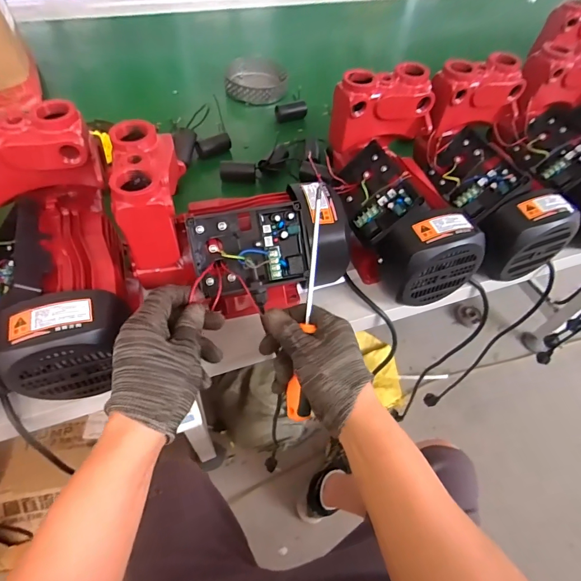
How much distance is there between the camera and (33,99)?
2.332 ft

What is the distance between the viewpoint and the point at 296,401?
40.0 cm

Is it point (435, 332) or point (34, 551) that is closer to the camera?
point (34, 551)

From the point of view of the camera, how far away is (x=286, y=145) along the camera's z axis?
0.669 meters

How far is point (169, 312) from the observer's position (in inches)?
13.99

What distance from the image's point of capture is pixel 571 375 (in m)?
1.291

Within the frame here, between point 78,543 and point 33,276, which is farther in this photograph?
point 33,276

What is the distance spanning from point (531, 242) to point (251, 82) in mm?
657

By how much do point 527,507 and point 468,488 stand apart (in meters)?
0.575

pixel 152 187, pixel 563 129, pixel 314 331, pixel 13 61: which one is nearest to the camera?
pixel 152 187

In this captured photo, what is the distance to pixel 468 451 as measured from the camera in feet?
3.576

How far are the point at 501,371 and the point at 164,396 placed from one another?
1.408m

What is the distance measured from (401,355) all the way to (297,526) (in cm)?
63.0

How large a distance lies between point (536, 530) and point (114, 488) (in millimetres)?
1147

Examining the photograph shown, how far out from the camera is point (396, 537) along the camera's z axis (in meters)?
0.329

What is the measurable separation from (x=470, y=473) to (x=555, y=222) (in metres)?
0.416

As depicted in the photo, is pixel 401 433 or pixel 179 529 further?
pixel 179 529

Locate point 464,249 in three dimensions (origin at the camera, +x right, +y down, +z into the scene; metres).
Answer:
(0.198, -0.047, 0.435)

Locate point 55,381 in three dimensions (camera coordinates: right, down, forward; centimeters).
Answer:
(-22.5, 8.7, 36.6)

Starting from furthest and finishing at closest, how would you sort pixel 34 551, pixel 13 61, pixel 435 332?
pixel 435 332 > pixel 13 61 > pixel 34 551

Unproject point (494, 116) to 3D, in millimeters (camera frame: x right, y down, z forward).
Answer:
(294, -251, 551)

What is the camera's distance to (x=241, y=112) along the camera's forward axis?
0.805m

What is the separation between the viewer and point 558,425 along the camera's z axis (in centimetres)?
128.8
